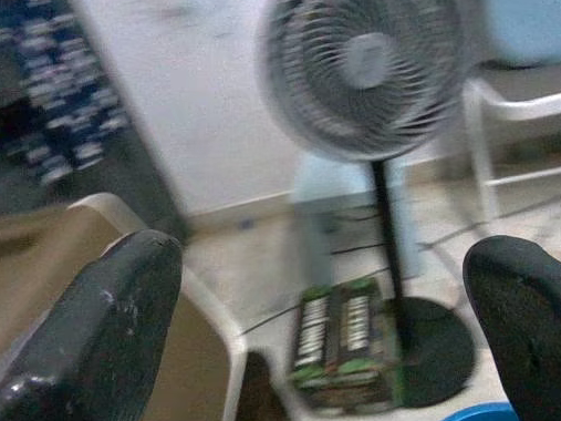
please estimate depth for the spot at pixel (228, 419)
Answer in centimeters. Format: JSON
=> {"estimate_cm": 37.4}
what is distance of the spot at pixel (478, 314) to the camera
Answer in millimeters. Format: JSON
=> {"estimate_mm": 98}
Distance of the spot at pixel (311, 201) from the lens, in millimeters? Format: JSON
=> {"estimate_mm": 1057}
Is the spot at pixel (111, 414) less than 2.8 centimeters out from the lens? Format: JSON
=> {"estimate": false}
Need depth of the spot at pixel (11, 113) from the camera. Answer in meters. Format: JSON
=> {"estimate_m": 0.866}
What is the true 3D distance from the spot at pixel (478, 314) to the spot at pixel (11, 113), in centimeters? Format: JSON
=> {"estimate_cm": 96.4}
